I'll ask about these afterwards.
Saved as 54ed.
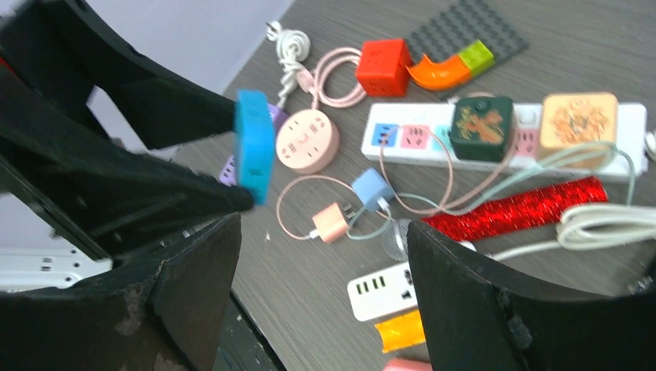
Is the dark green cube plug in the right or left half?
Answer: right
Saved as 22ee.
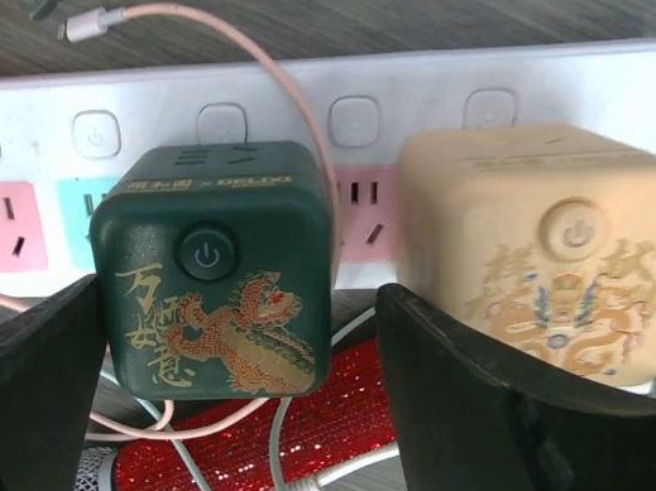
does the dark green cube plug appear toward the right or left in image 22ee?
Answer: left
